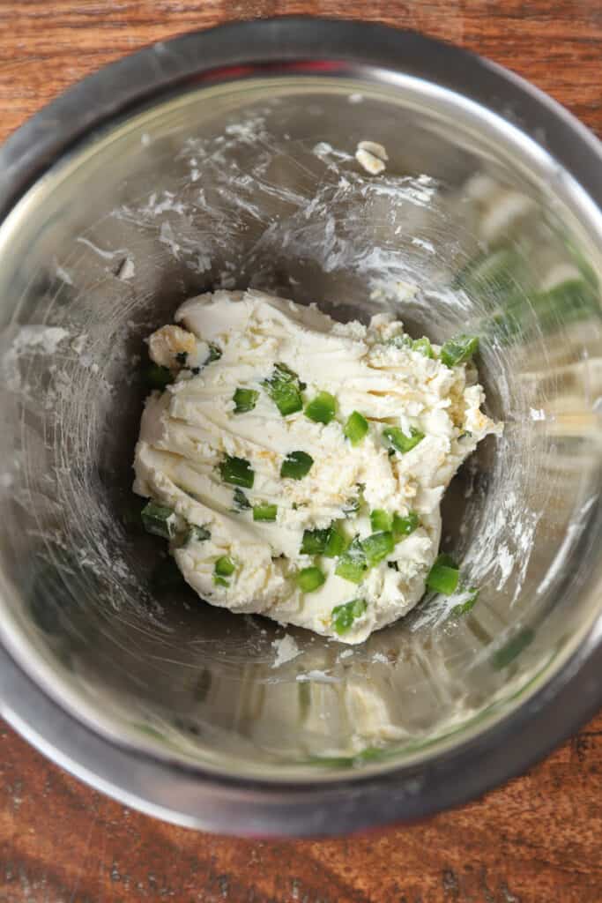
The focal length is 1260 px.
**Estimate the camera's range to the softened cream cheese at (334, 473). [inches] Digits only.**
14.5

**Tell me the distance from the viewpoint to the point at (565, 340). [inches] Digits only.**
13.8

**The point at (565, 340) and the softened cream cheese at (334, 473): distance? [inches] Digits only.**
3.0

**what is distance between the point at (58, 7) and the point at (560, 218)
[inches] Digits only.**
6.6

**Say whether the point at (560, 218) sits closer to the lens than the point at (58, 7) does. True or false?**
True.

